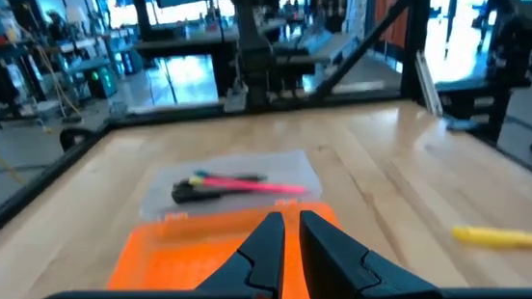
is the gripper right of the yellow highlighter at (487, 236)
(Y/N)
N
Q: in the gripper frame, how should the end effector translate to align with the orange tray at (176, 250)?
Left 0.102 m; down 0.148 m
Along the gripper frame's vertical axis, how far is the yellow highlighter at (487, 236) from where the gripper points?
Down 0.114 m
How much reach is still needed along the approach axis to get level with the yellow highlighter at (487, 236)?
Around 0.167 m
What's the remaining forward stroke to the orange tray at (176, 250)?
Around 0.193 m
